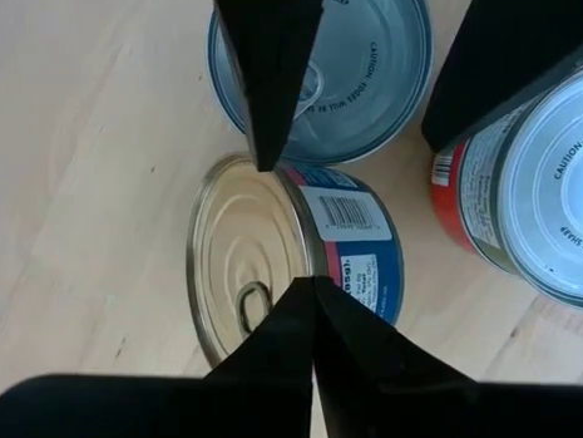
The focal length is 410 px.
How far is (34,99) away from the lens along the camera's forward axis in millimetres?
178

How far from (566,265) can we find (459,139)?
2.67 inches

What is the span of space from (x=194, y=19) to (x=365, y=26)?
7.6cm

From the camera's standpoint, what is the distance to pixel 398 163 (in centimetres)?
19.8

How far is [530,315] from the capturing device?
219 millimetres

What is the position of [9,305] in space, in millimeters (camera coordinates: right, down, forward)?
(-144, 44, 195)

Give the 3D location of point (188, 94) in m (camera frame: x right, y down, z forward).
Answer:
(-0.047, -0.057, 0.184)

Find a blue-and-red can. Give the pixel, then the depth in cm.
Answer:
[290,265], 11.8 cm

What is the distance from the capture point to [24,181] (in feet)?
0.606

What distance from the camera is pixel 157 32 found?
0.178 metres

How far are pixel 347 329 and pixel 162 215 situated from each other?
0.141 m

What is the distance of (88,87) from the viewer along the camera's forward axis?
7.07 inches

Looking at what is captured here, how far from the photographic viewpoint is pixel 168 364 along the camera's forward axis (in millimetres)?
208

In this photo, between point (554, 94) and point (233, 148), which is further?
point (233, 148)

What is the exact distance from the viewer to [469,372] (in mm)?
222

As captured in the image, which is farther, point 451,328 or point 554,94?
point 451,328

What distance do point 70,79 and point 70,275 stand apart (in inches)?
3.69

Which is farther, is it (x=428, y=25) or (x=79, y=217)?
(x=79, y=217)
